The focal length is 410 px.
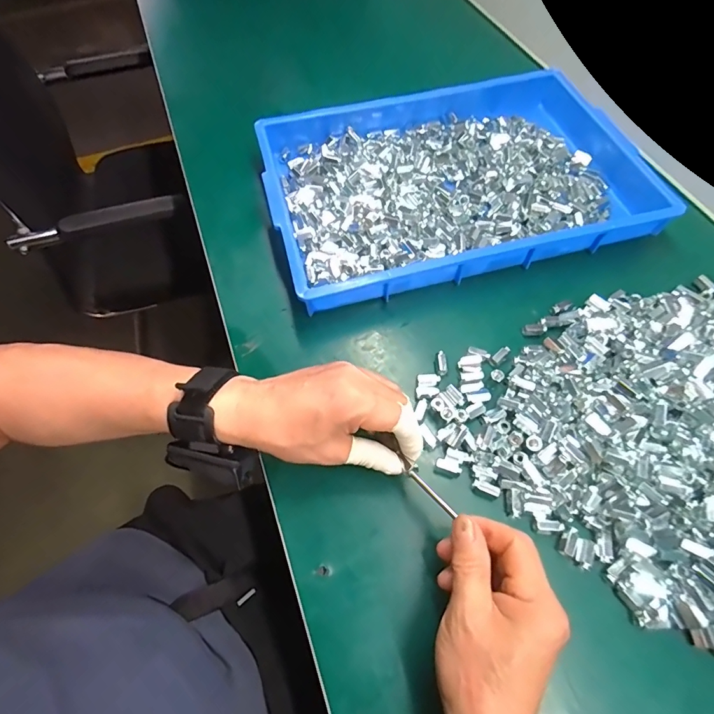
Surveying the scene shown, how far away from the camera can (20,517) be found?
1068 millimetres

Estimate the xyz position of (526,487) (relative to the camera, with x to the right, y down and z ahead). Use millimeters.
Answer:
(139, 107, 337)

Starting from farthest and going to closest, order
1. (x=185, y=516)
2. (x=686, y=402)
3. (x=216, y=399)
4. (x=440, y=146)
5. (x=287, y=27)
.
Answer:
(x=287, y=27) > (x=440, y=146) > (x=185, y=516) > (x=686, y=402) > (x=216, y=399)

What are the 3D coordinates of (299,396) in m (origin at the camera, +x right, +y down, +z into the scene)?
(-0.041, 0.028, 0.290)

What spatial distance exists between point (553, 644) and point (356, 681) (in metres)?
0.139

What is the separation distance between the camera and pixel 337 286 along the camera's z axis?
1.303 feet

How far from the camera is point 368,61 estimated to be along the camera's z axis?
3.749 ft

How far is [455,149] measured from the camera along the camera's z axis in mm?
527

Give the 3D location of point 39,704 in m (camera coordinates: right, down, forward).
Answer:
(-0.168, 0.183, 0.217)

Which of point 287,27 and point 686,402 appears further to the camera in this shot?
point 287,27

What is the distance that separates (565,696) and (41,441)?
42.9cm

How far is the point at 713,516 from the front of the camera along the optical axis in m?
0.309

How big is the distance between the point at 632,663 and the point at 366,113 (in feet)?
2.069

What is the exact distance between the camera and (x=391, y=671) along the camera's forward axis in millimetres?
291

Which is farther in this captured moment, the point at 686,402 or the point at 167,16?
the point at 167,16

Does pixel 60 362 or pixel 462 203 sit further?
pixel 462 203

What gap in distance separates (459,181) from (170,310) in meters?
0.699

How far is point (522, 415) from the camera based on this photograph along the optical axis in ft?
1.178

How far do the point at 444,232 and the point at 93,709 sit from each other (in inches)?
19.13

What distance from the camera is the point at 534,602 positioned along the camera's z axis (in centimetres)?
24.5

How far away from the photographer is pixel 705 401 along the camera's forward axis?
1.071 feet

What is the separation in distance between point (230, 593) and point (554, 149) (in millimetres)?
639

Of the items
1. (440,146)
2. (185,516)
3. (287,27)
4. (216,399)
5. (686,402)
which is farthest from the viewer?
(287,27)
